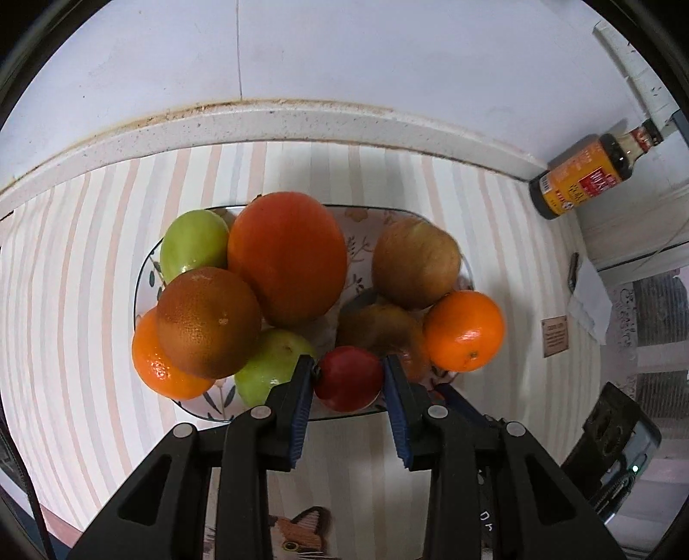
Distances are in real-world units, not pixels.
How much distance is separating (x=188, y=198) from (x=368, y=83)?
7.65 inches

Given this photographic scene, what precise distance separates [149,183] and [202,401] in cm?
21.3

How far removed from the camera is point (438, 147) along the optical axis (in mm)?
261

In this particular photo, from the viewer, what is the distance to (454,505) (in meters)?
0.04

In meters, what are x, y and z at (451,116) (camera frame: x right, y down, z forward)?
(0.112, -0.188, 0.219)

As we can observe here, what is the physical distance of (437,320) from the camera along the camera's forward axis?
6.63 inches

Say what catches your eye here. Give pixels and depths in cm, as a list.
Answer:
- small red fruit [349,378]: 11.0 cm

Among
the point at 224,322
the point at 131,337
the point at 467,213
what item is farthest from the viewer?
the point at 467,213

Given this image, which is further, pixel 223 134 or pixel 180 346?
pixel 223 134

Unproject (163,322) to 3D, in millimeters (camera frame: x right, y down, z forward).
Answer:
(-80, 13, 96)

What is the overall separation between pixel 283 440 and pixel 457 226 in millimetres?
261

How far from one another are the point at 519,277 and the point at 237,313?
30.3 cm

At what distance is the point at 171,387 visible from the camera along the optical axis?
12.8 centimetres

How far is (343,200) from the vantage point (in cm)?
23.4

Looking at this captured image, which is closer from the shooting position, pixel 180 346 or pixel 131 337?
pixel 180 346

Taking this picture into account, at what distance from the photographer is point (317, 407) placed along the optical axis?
0.17 m

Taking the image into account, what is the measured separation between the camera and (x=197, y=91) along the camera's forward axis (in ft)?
0.51

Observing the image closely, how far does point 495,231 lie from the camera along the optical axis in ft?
0.89
